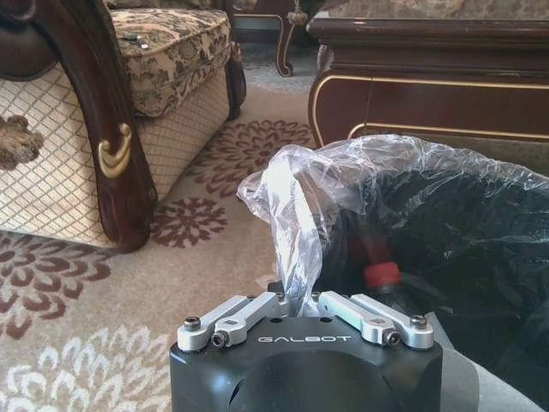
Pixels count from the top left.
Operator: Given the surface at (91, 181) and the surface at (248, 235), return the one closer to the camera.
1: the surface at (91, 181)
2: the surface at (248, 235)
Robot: 1
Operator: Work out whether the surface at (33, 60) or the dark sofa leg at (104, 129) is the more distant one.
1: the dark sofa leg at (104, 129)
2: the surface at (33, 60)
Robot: 1
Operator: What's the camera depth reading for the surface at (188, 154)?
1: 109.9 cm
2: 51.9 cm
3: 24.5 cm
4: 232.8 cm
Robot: 1
